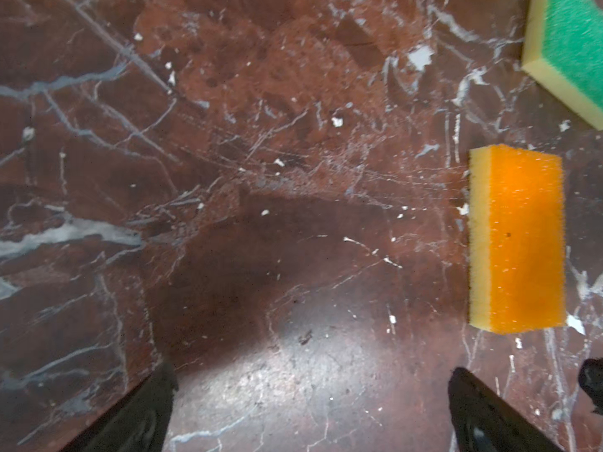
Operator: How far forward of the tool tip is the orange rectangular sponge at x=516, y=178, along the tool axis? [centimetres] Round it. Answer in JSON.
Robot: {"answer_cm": 12}
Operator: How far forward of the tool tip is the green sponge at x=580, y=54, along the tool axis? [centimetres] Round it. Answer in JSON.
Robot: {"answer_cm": 19}
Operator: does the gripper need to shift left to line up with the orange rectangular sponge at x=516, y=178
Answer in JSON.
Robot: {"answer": false}
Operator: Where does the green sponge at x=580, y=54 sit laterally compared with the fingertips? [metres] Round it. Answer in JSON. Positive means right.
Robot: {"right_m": 0.21}
